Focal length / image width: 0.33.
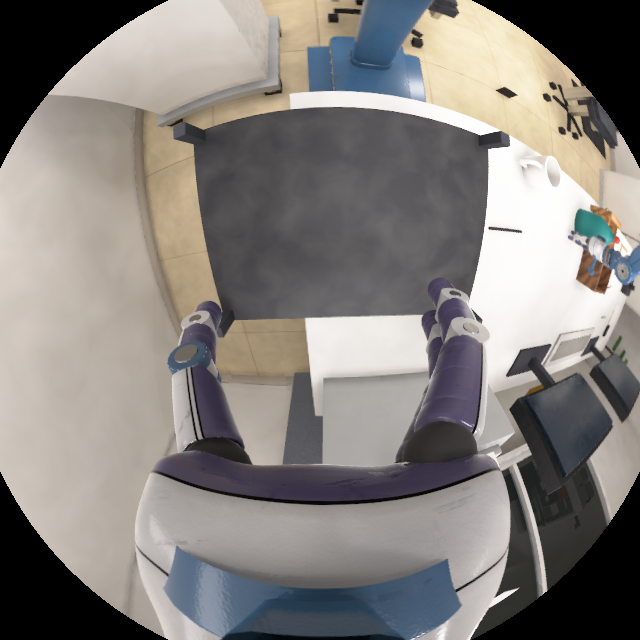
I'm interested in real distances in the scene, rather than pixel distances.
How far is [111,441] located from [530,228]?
188.4 cm

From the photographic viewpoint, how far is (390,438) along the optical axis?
0.417 meters

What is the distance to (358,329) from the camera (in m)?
0.504

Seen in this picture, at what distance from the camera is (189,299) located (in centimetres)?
129.5

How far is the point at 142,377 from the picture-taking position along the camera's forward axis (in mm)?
952

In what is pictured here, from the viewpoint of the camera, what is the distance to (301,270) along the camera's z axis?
247 millimetres

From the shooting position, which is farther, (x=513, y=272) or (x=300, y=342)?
(x=300, y=342)

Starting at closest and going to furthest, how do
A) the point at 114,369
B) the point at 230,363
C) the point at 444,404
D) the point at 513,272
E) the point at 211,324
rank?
the point at 444,404
the point at 211,324
the point at 513,272
the point at 114,369
the point at 230,363

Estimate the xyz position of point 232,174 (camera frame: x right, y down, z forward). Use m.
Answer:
(-0.096, -0.160, 0.183)

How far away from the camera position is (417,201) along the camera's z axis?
197 mm

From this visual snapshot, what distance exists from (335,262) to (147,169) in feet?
4.982

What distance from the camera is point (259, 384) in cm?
159.6

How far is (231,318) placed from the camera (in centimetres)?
27.2

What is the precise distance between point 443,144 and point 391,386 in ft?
1.820

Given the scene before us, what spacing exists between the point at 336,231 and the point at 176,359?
20.2 cm

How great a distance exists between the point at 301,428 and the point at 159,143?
1972 millimetres

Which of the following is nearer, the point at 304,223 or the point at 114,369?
the point at 304,223

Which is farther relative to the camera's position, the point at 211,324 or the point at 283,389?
the point at 283,389

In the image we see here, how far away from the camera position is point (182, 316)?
4.498 ft

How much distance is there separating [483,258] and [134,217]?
1.638m

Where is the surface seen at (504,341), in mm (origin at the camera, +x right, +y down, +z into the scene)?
(620, 72, 526)

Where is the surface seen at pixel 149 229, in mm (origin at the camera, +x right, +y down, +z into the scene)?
(-1101, -585, 979)

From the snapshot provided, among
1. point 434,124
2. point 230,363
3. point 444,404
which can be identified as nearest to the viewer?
point 444,404
